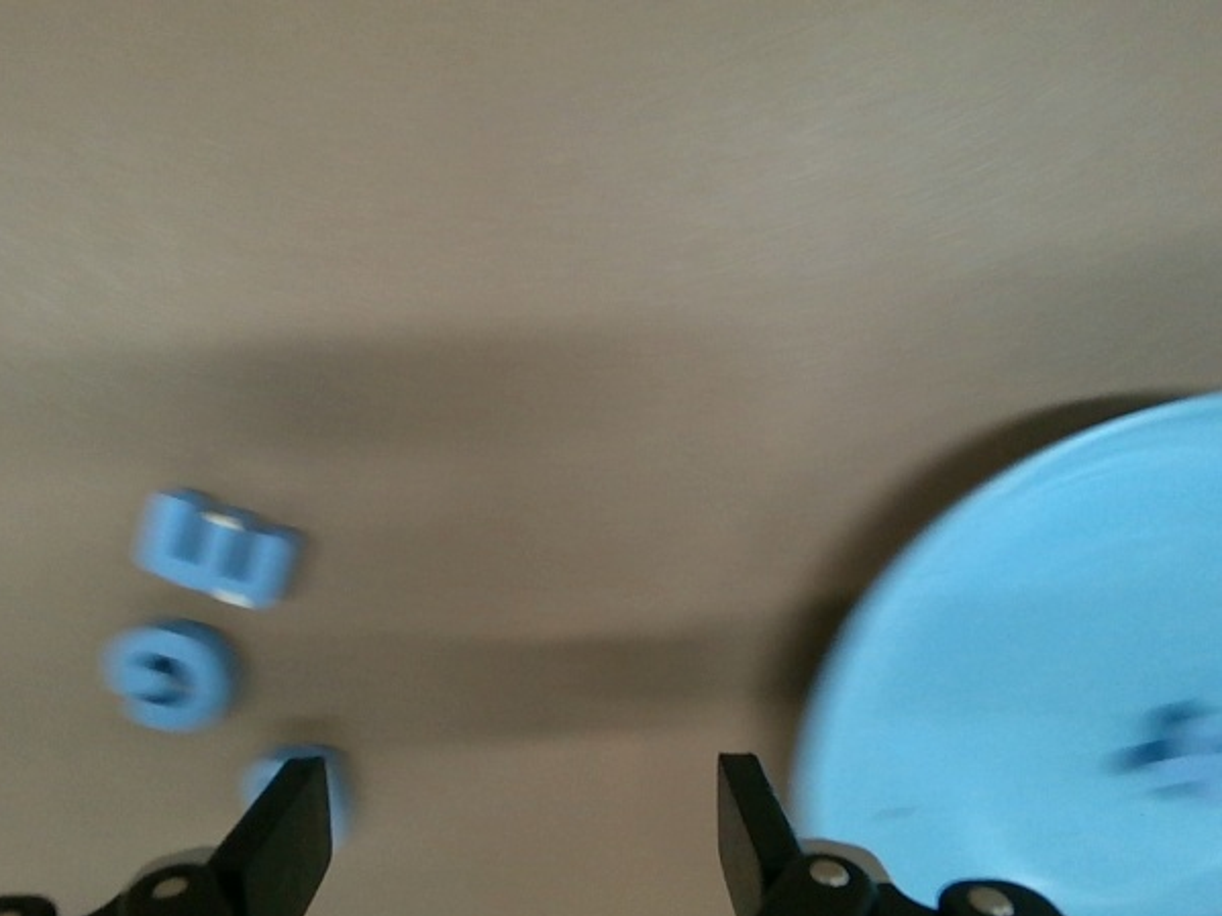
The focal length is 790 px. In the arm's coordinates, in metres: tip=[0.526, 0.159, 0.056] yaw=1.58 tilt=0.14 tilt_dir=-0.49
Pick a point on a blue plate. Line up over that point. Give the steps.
Blue plate: at (1014, 719)
Spot straight below the gripper: (547, 653)
Offset right in the picture ~ 0.129 m
Offset up in the picture ~ -0.017 m
Picture right, in the arm's axes = (cos(yaw), sin(yaw)) = (cos(1.58), sin(1.58)) = (-0.009, 1.000)
Picture up, in the arm's axes = (-sin(yaw), cos(yaw)) = (-1.000, -0.009)
Move = offset right * picture right + offset up * picture up = 0.129 * (-0.009, 1.000) + (-0.017) * (-1.000, -0.009) = (0.016, 0.129) m
Target = tip + move = (0.526, 0.159) + (0.016, 0.129) = (0.542, 0.288) m
Length of the move = sqrt(0.016**2 + 0.129**2) = 0.130 m
Lined up to begin with (within 0.02 m)? 0.130 >= 0.02, so no
